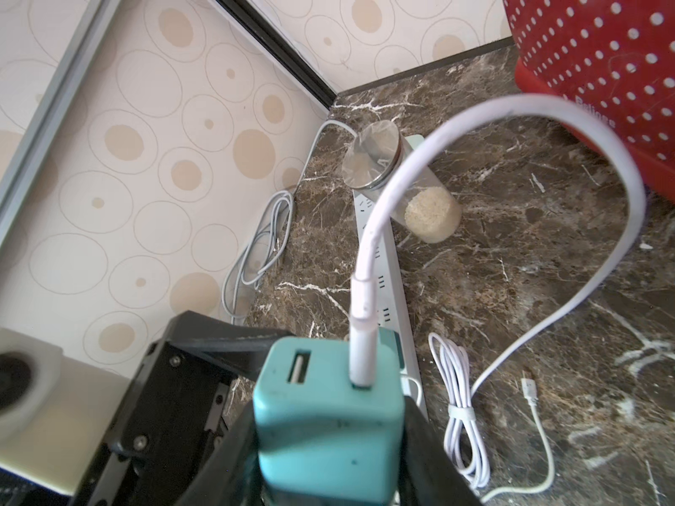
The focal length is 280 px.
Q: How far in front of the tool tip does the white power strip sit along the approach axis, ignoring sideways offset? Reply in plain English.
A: About 21.4 cm, forward only.
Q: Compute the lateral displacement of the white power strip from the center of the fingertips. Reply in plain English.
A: 7.7 cm right, more or less.
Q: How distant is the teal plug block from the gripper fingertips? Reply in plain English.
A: About 2.5 cm from the teal plug block.
